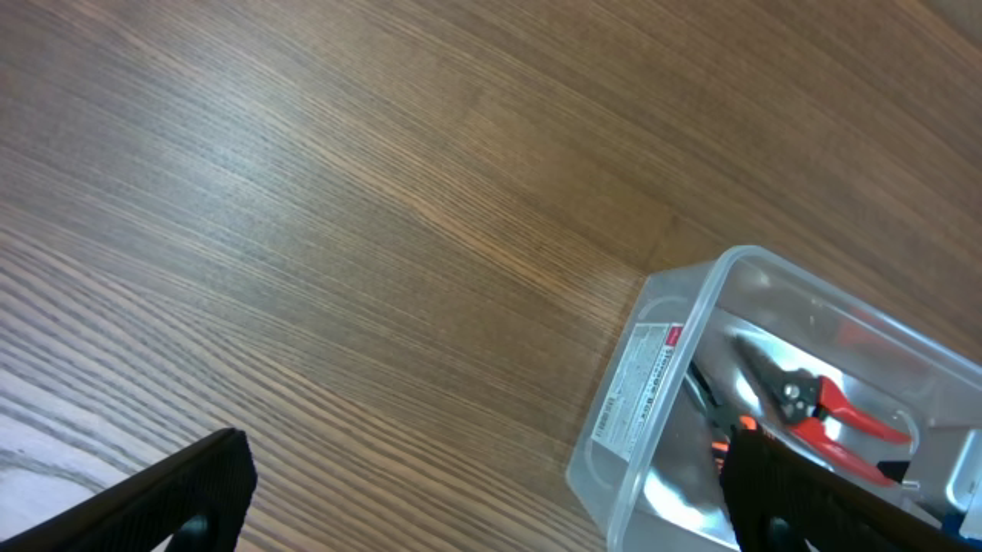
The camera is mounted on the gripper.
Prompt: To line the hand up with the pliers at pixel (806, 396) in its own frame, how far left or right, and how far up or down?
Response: right by 23.7 centimetres, then down by 17.1 centimetres

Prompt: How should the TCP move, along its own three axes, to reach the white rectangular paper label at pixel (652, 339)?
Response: right by 9.8 centimetres, then down by 9.4 centimetres, then forward by 18.4 centimetres

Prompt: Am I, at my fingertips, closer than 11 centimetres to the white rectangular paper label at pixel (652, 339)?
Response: no

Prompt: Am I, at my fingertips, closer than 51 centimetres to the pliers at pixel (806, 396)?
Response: yes

